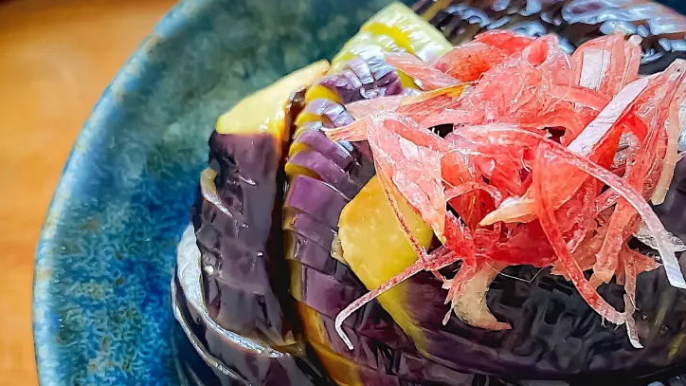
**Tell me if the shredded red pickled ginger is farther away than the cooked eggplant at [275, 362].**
No.

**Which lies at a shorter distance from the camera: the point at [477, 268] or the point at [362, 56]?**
The point at [477, 268].

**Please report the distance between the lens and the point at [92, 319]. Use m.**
Approximately 0.186 m.

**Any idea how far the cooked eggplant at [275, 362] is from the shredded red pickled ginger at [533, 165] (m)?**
Approximately 0.055 m.

